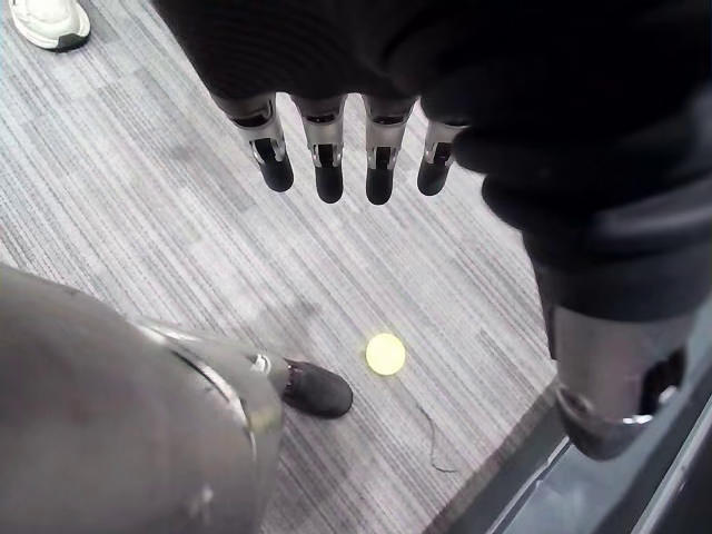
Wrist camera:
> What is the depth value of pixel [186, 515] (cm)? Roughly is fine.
13 centimetres
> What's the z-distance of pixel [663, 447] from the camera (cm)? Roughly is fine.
46 centimetres
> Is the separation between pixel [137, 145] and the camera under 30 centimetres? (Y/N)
N
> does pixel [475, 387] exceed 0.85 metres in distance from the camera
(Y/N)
N
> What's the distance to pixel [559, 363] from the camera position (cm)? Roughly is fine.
9 centimetres
